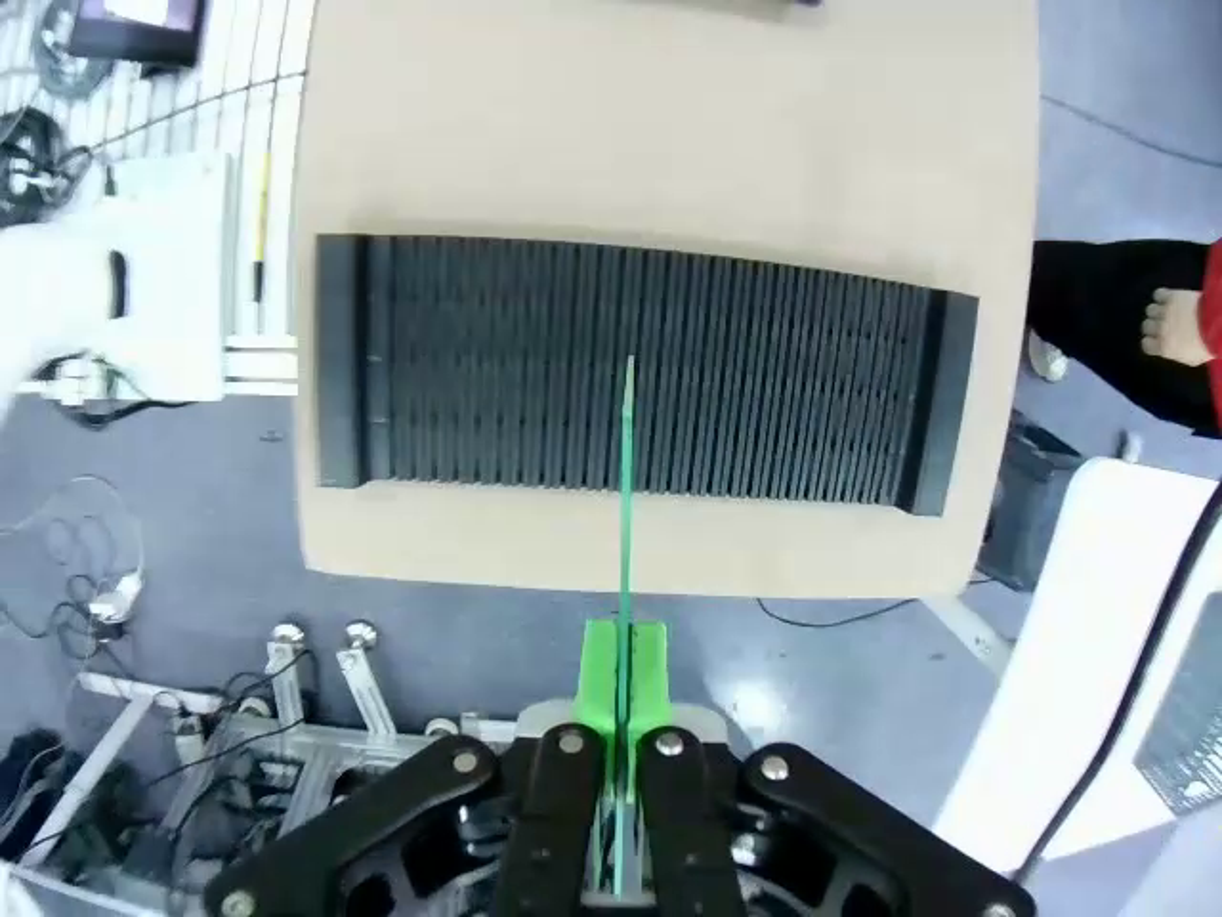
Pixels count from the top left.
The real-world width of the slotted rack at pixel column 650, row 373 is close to 17.6 cm.
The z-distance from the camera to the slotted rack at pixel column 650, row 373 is 48.4 cm.
